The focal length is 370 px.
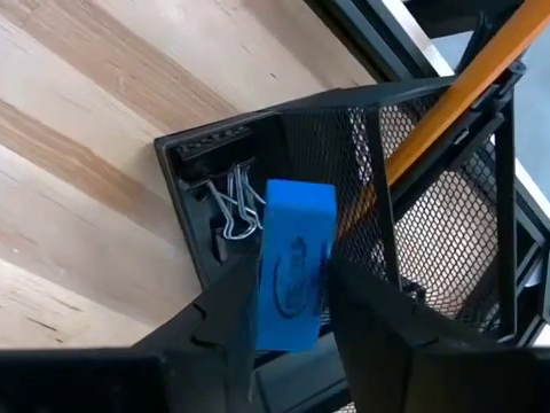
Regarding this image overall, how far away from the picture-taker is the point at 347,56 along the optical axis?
20.6 cm

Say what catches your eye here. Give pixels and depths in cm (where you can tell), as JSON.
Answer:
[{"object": "orange pencil", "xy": [462, 96]}, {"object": "blue eraser", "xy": [298, 234], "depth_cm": 10.4}]

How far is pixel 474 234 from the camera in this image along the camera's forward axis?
0.272m

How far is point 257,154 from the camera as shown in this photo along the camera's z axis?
0.181 meters

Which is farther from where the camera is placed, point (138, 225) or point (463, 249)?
point (463, 249)

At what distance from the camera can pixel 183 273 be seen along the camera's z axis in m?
0.198

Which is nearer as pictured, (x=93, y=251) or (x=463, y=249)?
(x=93, y=251)

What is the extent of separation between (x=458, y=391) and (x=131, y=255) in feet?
0.543

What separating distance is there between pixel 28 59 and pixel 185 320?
0.144m

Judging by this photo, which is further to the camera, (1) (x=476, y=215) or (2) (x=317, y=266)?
(1) (x=476, y=215)

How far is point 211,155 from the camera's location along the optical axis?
0.583ft

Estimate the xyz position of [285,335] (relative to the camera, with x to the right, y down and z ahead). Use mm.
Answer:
(3, 38, 111)

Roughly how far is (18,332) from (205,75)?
0.150 metres

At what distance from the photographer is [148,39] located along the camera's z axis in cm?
16.6

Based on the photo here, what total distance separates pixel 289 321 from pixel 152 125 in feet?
0.378

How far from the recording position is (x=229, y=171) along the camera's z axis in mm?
183

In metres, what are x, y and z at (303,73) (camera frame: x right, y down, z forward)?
(0.015, -0.070, 0.198)

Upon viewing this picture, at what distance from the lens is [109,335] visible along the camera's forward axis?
0.188 m
